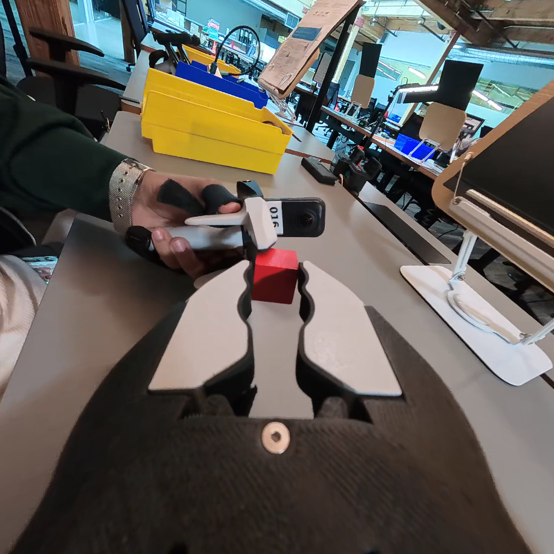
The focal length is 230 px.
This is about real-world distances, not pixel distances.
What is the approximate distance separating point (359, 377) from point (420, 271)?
458mm

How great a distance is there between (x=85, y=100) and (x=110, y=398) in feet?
3.82

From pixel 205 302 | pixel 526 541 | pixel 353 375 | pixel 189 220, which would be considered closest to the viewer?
pixel 353 375

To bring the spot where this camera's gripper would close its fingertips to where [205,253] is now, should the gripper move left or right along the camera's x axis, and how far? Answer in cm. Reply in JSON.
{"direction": "left", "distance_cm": 6.8}

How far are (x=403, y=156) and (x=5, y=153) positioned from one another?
2.17 metres

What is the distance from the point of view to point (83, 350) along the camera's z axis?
0.18 meters

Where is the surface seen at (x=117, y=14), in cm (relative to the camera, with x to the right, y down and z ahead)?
(-305.2, -503.0, 445.0)

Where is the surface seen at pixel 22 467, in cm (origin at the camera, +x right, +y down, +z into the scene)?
(-14.0, 10.4, 12.8)

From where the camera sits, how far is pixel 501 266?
234.4cm

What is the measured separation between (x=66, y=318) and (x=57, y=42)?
142.6 cm

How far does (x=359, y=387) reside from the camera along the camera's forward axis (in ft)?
0.21

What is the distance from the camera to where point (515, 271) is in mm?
2278

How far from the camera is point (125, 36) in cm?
387.7

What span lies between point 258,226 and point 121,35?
22.597 ft

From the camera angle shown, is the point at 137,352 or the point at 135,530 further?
the point at 137,352

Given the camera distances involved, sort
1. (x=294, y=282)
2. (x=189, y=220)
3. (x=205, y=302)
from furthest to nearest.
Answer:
(x=189, y=220)
(x=294, y=282)
(x=205, y=302)

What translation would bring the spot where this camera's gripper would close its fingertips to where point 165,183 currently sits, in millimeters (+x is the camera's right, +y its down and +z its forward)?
(-86, -66, 35)

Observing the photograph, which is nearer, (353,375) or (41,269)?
(353,375)

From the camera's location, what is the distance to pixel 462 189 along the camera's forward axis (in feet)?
1.10

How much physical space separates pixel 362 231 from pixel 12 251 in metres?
0.56

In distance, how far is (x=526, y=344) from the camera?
34.7 cm

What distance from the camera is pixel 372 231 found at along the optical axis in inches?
20.67

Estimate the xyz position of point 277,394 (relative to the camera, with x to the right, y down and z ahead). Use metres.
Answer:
(0.001, 0.101, 0.200)

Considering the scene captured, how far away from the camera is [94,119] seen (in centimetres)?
80.3

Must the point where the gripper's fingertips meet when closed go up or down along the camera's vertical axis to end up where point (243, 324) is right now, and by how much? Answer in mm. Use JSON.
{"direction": "down", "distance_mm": 24}

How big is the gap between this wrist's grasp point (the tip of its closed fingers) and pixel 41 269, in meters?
0.32

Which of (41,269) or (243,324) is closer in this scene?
(243,324)
